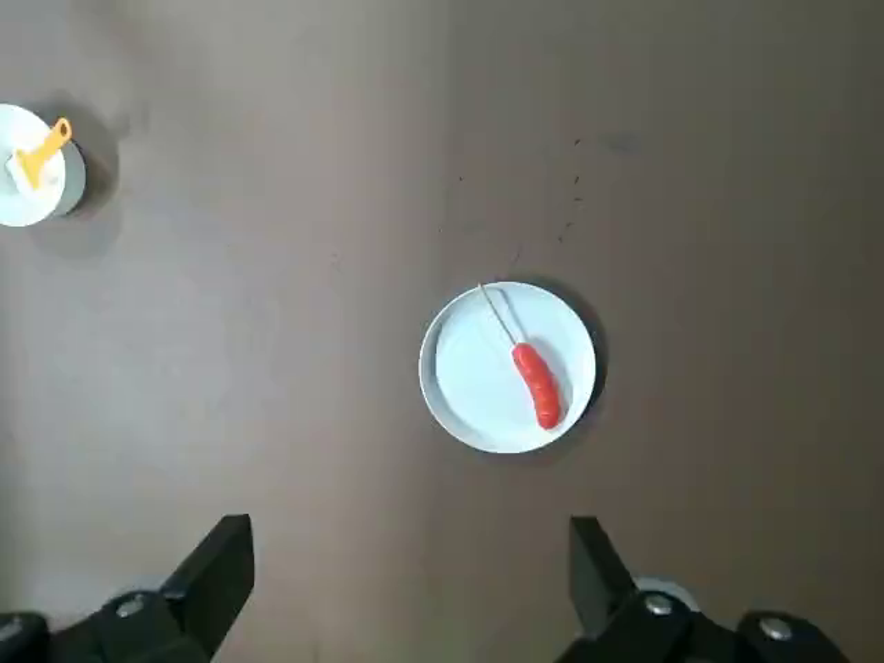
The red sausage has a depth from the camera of 0.55 meters.
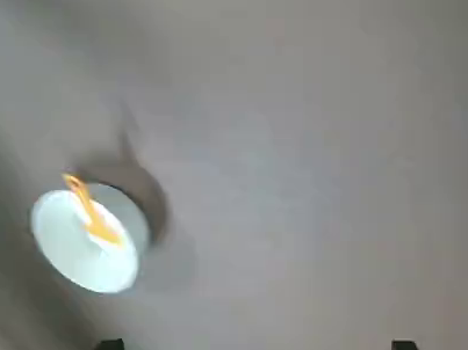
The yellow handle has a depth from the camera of 0.46 meters.
